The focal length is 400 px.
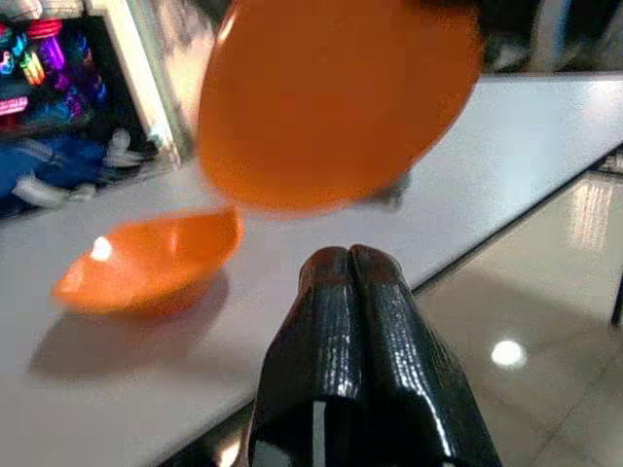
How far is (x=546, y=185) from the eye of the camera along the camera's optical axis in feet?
1.67

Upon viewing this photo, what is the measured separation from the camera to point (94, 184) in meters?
0.92

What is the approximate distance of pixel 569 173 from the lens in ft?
1.74

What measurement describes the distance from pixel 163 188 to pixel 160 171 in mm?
71

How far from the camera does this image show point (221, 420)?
27.7 cm

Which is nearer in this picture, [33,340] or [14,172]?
[33,340]

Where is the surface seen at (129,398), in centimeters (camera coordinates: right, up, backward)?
(-14.4, -12.7, -30.2)

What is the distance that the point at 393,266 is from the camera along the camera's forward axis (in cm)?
8.4

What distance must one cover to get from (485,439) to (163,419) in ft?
0.92

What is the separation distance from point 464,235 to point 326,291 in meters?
0.40

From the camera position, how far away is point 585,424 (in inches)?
34.87

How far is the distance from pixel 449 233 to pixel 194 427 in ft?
1.04

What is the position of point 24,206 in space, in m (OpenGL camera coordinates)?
(-0.612, 0.054, -0.819)

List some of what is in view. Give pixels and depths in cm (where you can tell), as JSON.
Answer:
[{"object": "plate", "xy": [331, 97]}, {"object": "bowl", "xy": [147, 267], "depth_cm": 45.2}]

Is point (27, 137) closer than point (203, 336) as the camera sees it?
No

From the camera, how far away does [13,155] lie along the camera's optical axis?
0.83m

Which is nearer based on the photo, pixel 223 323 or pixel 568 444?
pixel 223 323

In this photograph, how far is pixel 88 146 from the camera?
940 millimetres
